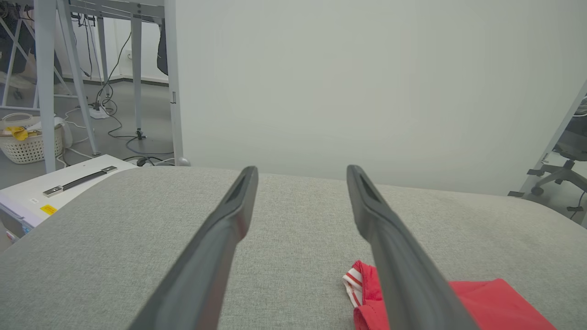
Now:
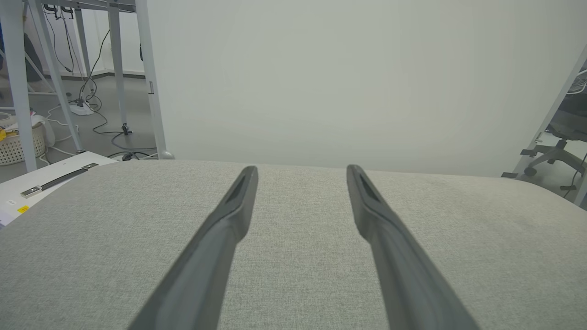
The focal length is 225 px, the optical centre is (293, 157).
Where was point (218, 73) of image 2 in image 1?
[239, 87]
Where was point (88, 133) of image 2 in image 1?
[104, 136]
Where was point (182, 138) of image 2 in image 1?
[201, 146]
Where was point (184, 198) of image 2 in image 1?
[208, 204]
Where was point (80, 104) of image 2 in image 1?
[97, 108]
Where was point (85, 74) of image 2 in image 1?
[102, 79]
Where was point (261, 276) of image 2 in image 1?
[283, 280]
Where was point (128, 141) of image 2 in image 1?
[141, 145]
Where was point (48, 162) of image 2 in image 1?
[66, 163]
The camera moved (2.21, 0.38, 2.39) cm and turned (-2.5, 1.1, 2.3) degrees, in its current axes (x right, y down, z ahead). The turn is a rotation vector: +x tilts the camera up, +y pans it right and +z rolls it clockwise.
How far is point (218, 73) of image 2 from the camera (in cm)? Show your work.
Same point in image 1: (239, 87)
Lens distortion: small
Without the rotation = (239, 87) rotated by (2.5, -1.1, -2.3) degrees = (231, 78)
Parallax in x = 231 - 218 = 13 px
Pixels from centre = 231 - 293 = -62 px
Depth = (focal length × move right - pixels from centre × move ahead) / parallax = (225 × 2.21 - (-62) × 2.39) / 13 = (497.25 - (-148.18)) / 13 = 645.43 / 13 = 49.6 cm
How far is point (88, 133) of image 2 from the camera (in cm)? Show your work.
Same point in image 1: (104, 136)
Lens distortion: too large to triangulate
Depth by eye ≈ 121.2 cm
